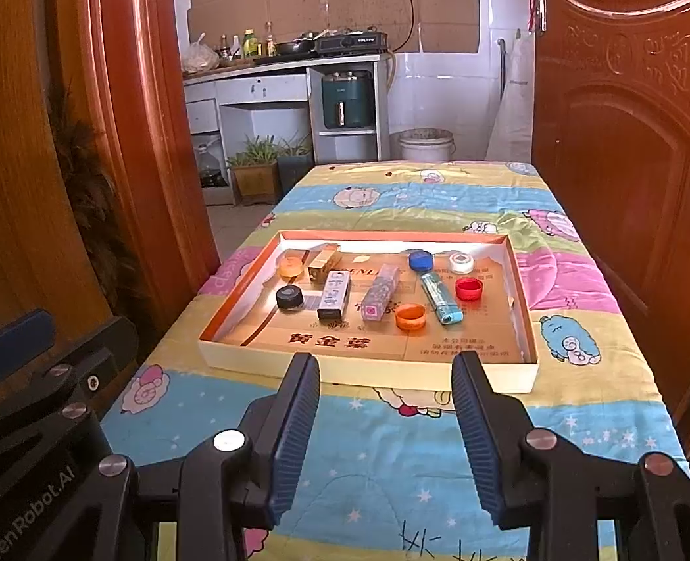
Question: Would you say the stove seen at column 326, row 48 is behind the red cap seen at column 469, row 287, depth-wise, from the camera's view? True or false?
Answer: True.

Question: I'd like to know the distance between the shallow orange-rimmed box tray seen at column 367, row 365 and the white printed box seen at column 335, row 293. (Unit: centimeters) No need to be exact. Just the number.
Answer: 13

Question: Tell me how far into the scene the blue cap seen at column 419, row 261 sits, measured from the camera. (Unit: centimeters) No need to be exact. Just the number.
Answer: 48

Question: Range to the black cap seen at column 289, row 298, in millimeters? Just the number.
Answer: 440

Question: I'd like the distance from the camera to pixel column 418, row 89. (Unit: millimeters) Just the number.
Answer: 2087

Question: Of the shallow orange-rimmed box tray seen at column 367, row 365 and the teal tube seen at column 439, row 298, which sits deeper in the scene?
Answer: teal tube

